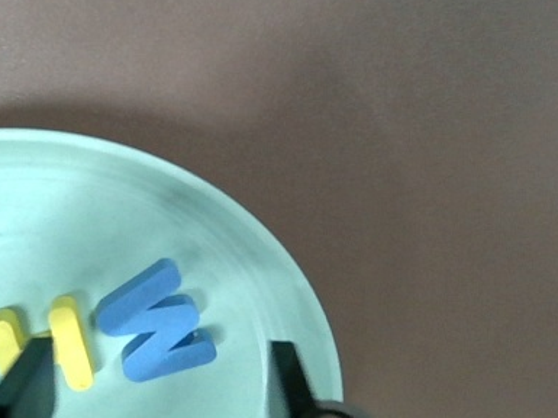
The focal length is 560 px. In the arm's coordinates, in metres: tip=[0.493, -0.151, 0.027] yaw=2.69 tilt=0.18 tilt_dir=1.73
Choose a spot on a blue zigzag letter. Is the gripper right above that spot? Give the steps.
Blue zigzag letter: at (168, 346)
Going straight down, the gripper lands at: (158, 340)
Error right in the image: about 0.004 m
Error up in the image: about -0.003 m
Image right, in the arm's axes = (cos(yaw), sin(yaw)) = (cos(2.69), sin(2.69)) = (-0.900, 0.436)
Image up, in the arm's axes = (-sin(yaw), cos(yaw)) = (-0.436, -0.900)
Move = error right * image right + error up * image up = 0.004 * (-0.900, 0.436) + (-0.003) * (-0.436, -0.900) = (-0.002, 0.004) m
Goal = tip + move = (0.493, -0.151) + (-0.002, 0.004) = (0.491, -0.147) m
Distance to move = sqrt((-0.002)^2 + 0.004^2) = 0.004 m
Lined up (within 0.02 m)? 0.004 < 0.02, so yes
